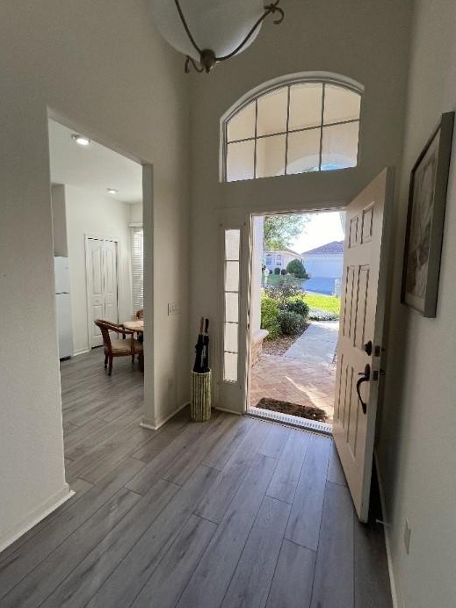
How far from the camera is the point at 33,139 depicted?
59.5 inches

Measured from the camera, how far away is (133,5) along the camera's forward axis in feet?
6.69

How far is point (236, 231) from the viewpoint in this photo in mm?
2719

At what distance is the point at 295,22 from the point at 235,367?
307cm

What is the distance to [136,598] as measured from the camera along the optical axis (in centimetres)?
130

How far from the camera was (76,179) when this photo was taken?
445 centimetres

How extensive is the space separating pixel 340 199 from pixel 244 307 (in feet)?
4.09

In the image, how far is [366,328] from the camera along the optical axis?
1723 mm

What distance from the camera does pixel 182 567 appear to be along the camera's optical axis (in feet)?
4.73

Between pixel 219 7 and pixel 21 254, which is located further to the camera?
pixel 21 254

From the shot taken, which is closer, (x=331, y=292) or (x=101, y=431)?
(x=101, y=431)

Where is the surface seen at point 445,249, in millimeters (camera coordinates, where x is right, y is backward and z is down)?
(798, -1027, -199)

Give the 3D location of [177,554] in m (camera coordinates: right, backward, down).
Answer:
(-0.26, -1.50, 1.31)

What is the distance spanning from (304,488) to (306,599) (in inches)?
27.0

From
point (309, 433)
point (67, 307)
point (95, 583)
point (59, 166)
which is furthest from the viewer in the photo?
point (67, 307)

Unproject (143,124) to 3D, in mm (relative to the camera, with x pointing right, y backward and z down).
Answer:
(-666, -2226, -1423)

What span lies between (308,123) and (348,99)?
1.11ft

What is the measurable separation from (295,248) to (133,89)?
6.94 meters

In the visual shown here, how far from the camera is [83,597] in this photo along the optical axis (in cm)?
131

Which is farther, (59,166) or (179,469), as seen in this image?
(59,166)

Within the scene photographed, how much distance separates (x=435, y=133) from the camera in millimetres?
1123

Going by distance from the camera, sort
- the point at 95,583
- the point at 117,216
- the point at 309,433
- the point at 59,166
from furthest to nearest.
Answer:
1. the point at 117,216
2. the point at 59,166
3. the point at 309,433
4. the point at 95,583

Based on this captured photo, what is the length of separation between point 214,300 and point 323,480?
175cm
